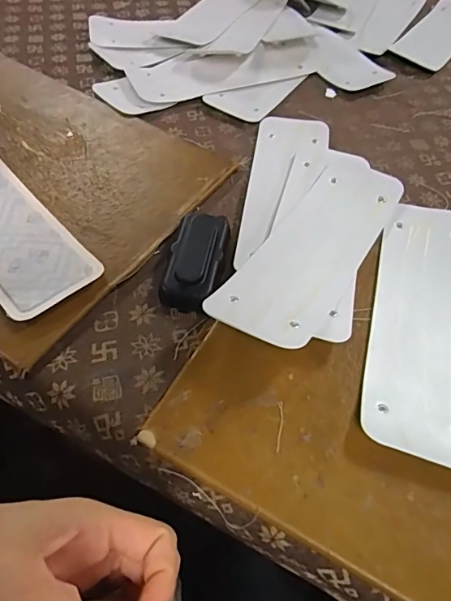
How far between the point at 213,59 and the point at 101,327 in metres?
0.45

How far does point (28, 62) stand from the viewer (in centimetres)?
62.4

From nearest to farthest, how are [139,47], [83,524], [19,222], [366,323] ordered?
1. [83,524]
2. [366,323]
3. [19,222]
4. [139,47]

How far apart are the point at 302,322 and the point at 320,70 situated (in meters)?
0.46

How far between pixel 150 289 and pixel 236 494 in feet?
0.63

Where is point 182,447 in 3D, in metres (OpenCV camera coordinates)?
(-0.030, 0.103, 0.323)

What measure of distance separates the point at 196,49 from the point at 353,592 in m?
0.66

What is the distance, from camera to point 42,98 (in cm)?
56.6

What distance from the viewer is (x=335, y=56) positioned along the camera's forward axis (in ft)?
2.20

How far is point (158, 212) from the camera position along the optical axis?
463mm

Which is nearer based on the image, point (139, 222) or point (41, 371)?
point (41, 371)

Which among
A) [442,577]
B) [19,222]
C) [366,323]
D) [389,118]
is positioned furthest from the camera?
[389,118]

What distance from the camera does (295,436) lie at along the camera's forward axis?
32.8 cm

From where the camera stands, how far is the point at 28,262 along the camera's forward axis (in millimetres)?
410

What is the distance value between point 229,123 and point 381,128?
0.20 meters

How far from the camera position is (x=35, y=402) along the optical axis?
1.213ft

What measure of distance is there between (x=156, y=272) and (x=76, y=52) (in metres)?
0.43

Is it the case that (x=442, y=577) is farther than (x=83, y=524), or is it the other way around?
(x=442, y=577)

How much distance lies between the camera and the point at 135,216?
459 millimetres

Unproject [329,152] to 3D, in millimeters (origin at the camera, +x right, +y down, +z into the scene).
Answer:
(124, -176, 533)

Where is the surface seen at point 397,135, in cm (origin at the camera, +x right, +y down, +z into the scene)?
(22.3, -21.3, 57.6)

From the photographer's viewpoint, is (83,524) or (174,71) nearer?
(83,524)

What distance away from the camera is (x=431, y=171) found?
541 millimetres
